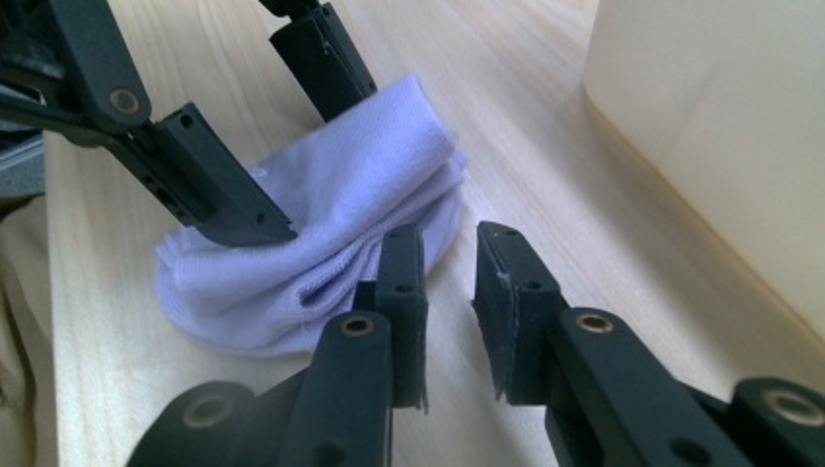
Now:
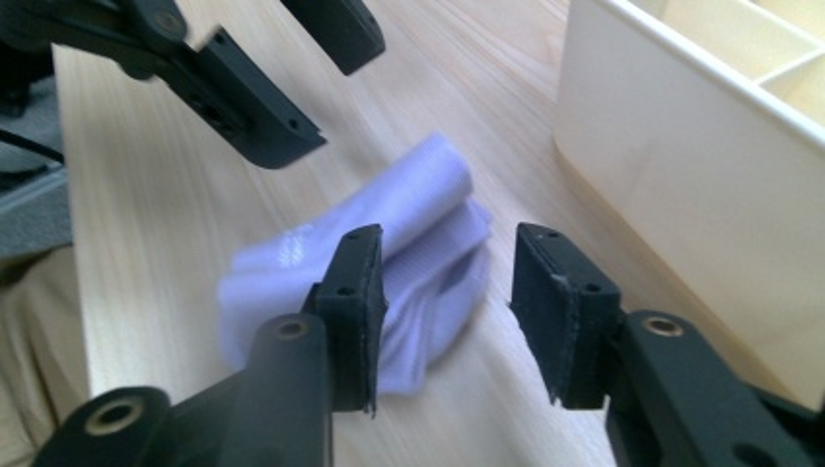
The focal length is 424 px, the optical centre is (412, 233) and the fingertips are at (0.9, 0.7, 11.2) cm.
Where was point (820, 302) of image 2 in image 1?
out of view
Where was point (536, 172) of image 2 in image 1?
[561, 121]
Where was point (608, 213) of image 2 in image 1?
[641, 167]
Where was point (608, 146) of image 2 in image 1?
[651, 85]
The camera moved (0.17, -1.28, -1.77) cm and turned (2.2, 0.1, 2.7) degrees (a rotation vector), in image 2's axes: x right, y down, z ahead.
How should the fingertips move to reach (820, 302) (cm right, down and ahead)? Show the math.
In image 1: out of view, so can't triangulate
Depth: about 9.8 cm
Right of the camera = (x - centre x) * depth / focal length = (820 - 412) * 9.8 / 424 = 9.4 cm
Down from the camera = (y - centre y) * depth / focal length = (302 - 233) * 9.8 / 424 = 1.6 cm
From the fingertips = (right, down, depth) - fingertips = (9.4, 1.6, 9.8) - (0.9, 0.7, 11.2) = (8.5, 0.9, -1.4) cm
If I closed now, would that point be between the fingertips? no
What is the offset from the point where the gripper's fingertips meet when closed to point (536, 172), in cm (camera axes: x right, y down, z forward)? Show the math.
In image 1: (561, 121)
Lens distortion: small
Corrected for the turn = (561, 121) rotated by (-2.2, -0.1, -2.7) degrees = (554, 132)
Shift in y = 132 - 172 = -40 px
Pixels from centre = 132 - 233 = -101 px
Depth = (focal length * move down - pixels from centre * move ahead) / shift = (424 * (-1.28) - (-101) * (-1.77)) / (-40) = (-542.72 - 178.77) / (-40) = -721.49 / (-40) = 18.0 cm
Right of the camera = (x - centre x) * depth / focal length = (536 - 412) * 18.0 / 424 = 5.3 cm
Down from the camera = (y - centre y) * depth / focal length = (172 - 233) * 18.0 / 424 = -2.6 cm
From the fingertips = (right, down, depth) - fingertips = (5.3, -2.6, 18.0) - (0.9, 0.7, 11.2) = (4.4, -3.3, 6.8) cm
If I closed now, would that point be between the fingertips? no
